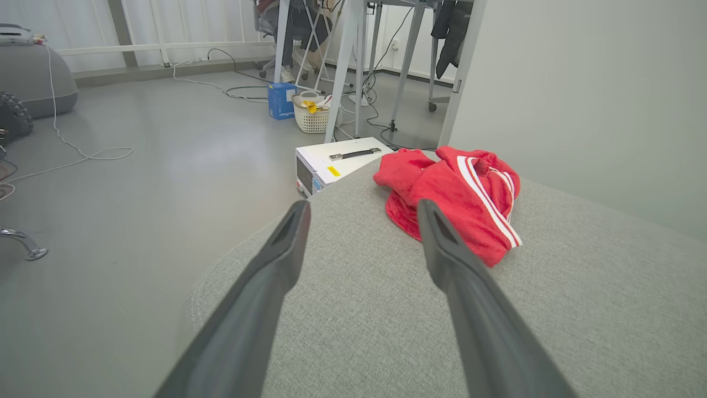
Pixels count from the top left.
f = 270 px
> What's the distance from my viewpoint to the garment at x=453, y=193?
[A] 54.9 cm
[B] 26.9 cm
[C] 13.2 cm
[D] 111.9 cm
[B] 26.9 cm
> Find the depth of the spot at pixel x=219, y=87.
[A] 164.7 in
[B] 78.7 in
[B] 78.7 in
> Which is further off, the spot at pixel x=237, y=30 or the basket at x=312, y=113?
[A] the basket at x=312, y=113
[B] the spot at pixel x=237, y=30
[B] the spot at pixel x=237, y=30
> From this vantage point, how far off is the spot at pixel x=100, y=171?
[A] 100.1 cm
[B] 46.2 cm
[A] 100.1 cm
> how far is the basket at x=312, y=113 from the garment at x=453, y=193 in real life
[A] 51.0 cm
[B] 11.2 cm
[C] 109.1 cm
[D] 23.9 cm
[C] 109.1 cm
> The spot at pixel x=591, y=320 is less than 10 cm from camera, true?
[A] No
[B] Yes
[A] No
